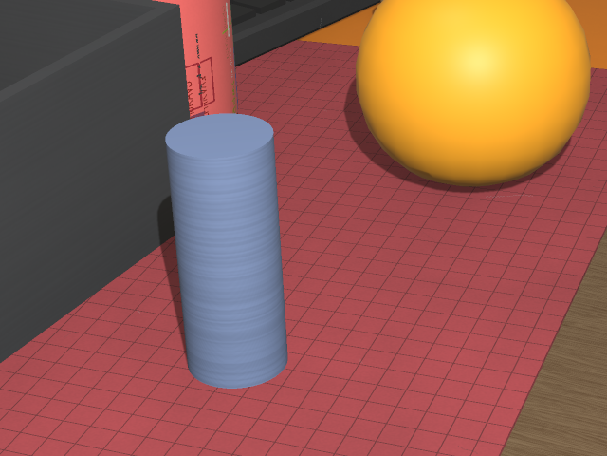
The distance from the cylinder near (228, 248) to the spot at pixel (537, 96) is 13.4 cm.
The camera is separated from the cylinder near (228, 248) by 40.5 cm.
From where the picture was taken, the spot at pixel (469, 9) is about 48.9 cm away.
The photo places the spot at pixel (537, 96) at a depth of 48.8 cm.
